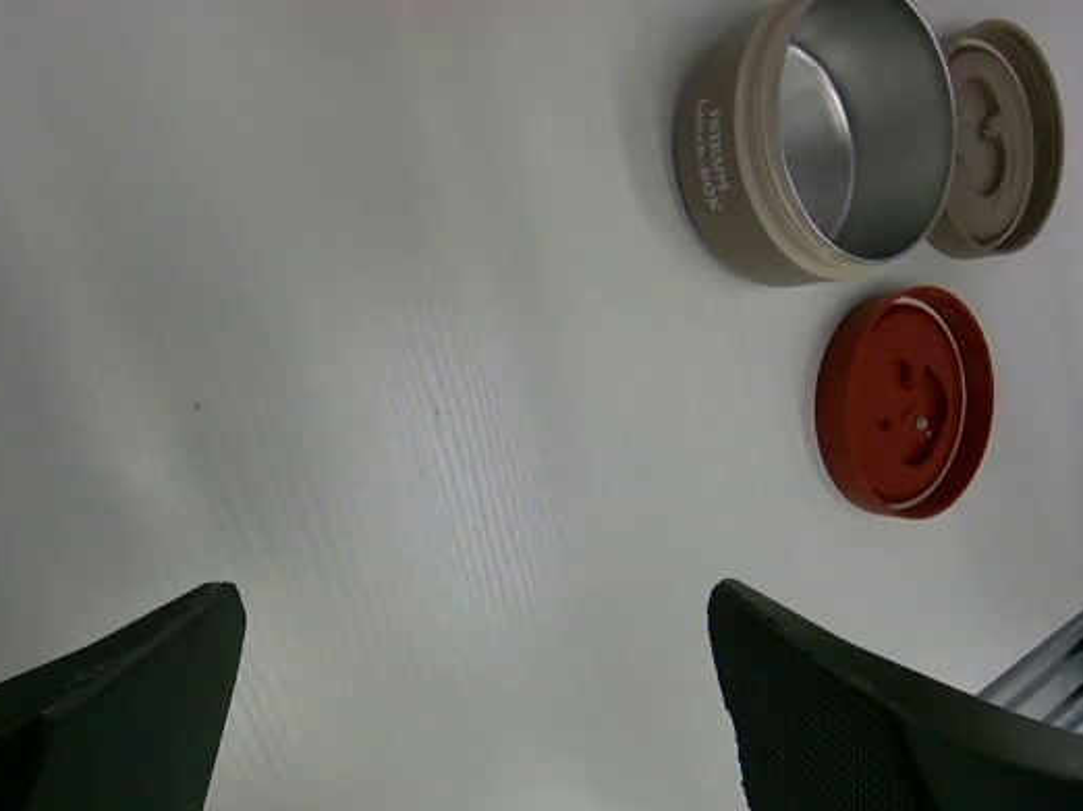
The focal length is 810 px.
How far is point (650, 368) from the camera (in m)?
0.345
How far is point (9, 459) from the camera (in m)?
0.239
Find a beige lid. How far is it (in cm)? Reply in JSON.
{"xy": [1007, 102], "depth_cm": 43.0}
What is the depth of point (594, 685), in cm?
34.4
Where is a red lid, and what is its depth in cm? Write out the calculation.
Position in the image: (905, 393)
Endpoints: (904, 291), (904, 517)
Size in pixels = 517 - 291 = 226 px
Physical size: about 11.5 cm
Depth = focal length * physical size / size in pixels = 810 * 11.5 / 226 = 41.2 cm
